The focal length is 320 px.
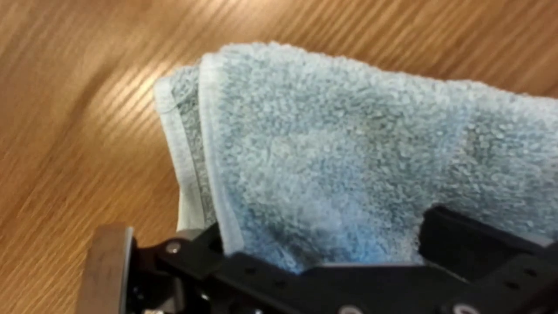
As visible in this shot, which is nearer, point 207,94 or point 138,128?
point 207,94

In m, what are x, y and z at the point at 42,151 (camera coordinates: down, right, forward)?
(-0.003, -0.106, 0.143)

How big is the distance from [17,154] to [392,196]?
16.3 centimetres

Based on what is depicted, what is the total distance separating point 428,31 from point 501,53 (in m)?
0.028

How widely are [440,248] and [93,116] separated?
150 millimetres

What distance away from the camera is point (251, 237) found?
12.1cm

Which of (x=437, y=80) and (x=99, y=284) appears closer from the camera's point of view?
(x=99, y=284)

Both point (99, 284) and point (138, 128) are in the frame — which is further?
point (138, 128)

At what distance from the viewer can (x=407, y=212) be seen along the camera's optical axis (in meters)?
0.125

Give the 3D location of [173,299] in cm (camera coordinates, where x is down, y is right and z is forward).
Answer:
(4.2, -3.2, 9.6)

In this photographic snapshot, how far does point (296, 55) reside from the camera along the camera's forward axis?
11.4 centimetres

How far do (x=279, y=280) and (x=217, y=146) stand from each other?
0.056 m

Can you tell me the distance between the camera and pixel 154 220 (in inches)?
5.82

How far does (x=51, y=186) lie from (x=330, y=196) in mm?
127

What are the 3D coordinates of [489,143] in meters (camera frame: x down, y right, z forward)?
(-0.005, 0.074, 0.113)

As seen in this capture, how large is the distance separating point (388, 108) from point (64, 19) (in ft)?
0.426

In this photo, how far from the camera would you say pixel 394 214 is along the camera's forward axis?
125 mm

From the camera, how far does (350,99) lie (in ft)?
0.374

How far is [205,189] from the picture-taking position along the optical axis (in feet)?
0.424

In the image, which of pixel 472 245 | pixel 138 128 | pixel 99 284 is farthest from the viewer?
pixel 138 128

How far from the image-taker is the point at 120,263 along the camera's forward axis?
91 millimetres

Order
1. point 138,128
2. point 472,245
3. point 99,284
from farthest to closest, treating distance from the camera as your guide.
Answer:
point 138,128
point 472,245
point 99,284

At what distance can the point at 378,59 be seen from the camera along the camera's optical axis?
12.2 centimetres
